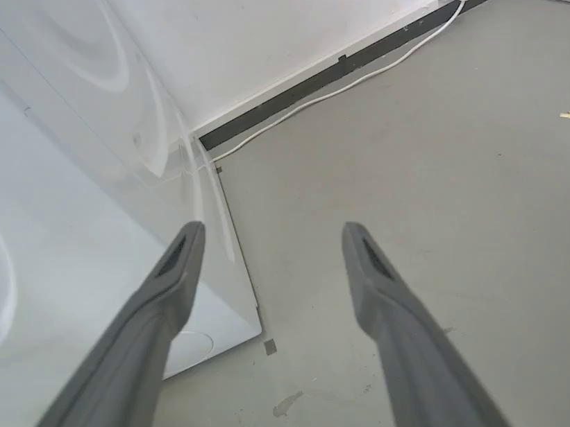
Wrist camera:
- From where this photo was taken, how far away is the point at column 7, row 350, in cm? Return JSON.
- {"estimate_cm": 33.1}
- From where this photo was taken, how far away is the point at column 191, row 123, in cm? Return JSON.
- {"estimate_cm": 82.2}
- From where this photo was taken, how far away is the point at column 221, row 414, in cm? Return JSON.
- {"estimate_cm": 46.2}
- From where this photo was taken, how far away is the point at column 500, row 82, in cm? Return JSON.
- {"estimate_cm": 66.6}
- From where this photo was taken, how far away is the point at column 186, row 193, in cm? Return JSON.
- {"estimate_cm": 45.3}
- From where this photo was taken, how far away is the point at column 42, row 259, in cm? Return JSON.
- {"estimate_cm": 27.1}
- What's the depth to the point at column 139, row 92, in cm? Return JSON.
- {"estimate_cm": 48.9}
- How much is the distance from the point at column 221, row 414 to the point at column 186, row 193, in cm? Return JSON.
- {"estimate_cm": 31.0}
